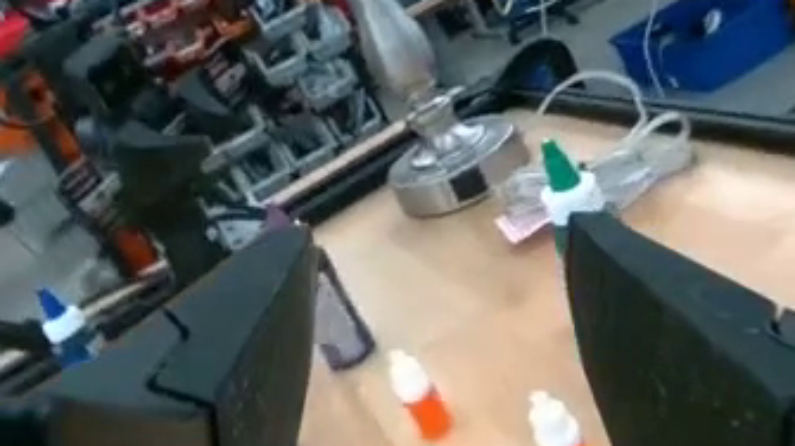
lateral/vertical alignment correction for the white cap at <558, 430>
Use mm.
Correction is 66 millimeters to the right and 177 millimeters down.
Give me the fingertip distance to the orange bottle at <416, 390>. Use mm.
That's about 305 millimeters.
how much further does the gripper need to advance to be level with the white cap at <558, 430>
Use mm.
That'd be 150 millimeters.
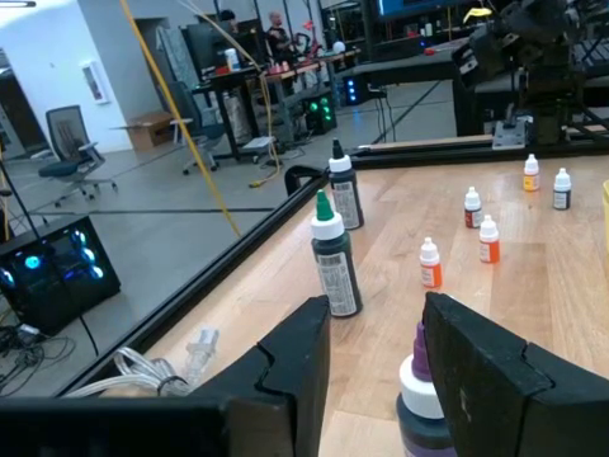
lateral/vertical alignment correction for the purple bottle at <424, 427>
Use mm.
Correction is 36 millimeters to the right and 112 millimeters down.
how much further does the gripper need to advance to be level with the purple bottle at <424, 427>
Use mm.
That'd be 69 millimeters.
